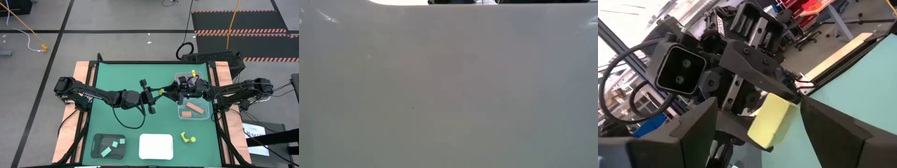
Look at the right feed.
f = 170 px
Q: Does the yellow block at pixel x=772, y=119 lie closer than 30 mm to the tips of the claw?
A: Yes.
